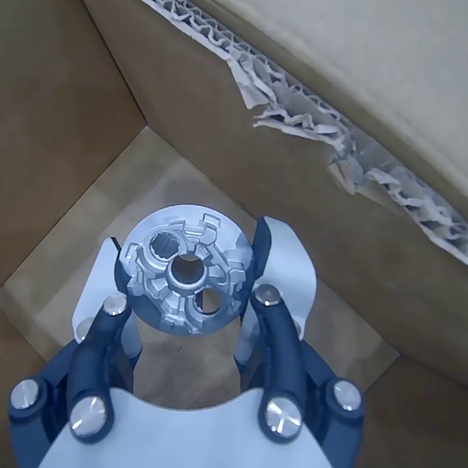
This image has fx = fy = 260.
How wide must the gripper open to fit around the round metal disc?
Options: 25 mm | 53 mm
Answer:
53 mm
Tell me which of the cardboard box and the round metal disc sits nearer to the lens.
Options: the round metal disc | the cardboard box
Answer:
the round metal disc
